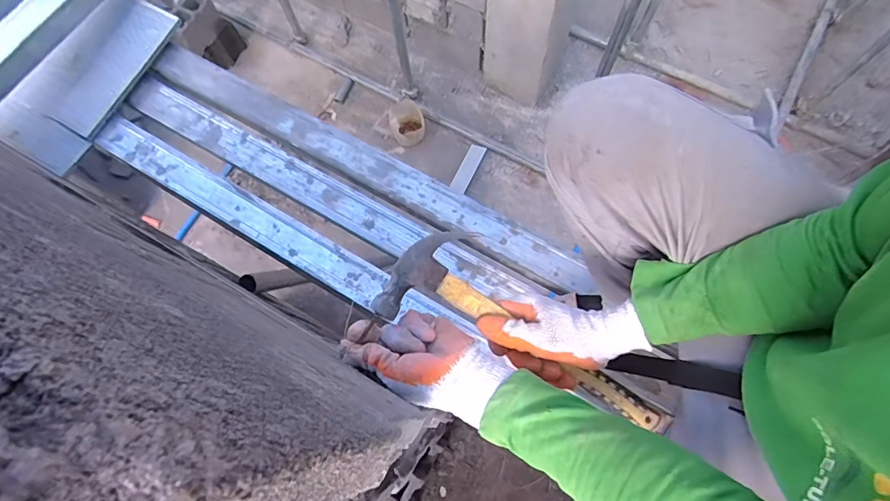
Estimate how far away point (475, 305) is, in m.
0.475
